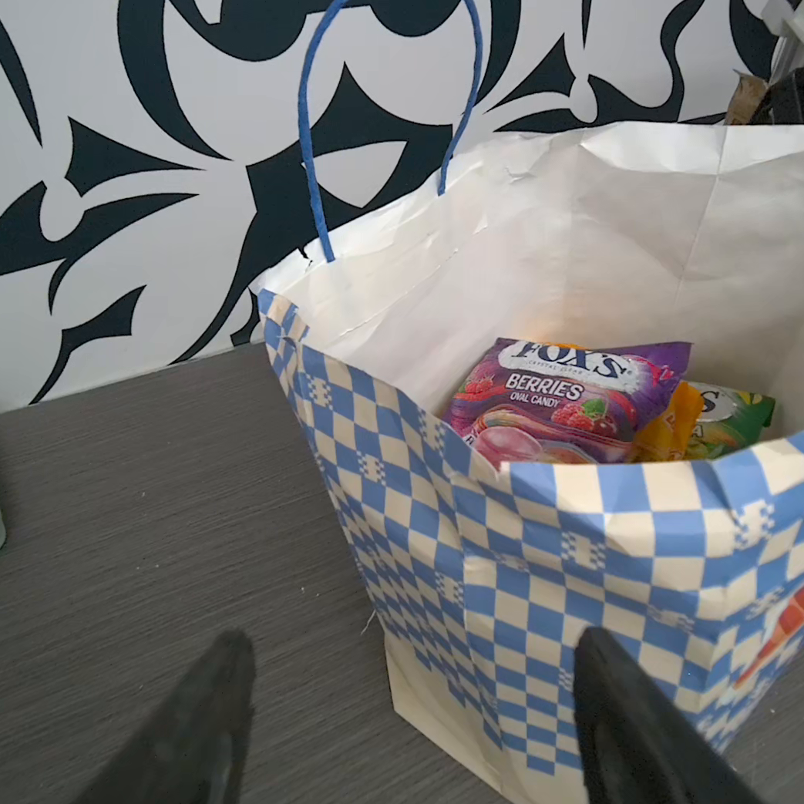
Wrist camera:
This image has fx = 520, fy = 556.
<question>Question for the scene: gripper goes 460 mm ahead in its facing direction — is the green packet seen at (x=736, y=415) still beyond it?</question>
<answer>no</answer>
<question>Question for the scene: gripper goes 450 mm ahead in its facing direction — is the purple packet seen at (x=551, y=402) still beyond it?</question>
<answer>no</answer>
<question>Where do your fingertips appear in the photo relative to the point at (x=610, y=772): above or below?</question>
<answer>above</answer>
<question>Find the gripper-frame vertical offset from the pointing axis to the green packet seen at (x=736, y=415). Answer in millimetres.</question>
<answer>94 mm down</answer>
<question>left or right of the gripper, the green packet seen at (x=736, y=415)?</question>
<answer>right</answer>
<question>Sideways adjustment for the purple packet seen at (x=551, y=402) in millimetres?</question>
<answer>85 mm to the right</answer>
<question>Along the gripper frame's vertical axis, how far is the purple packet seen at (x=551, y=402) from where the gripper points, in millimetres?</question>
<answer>63 mm down</answer>
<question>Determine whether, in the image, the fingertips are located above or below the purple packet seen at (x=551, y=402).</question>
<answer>below</answer>
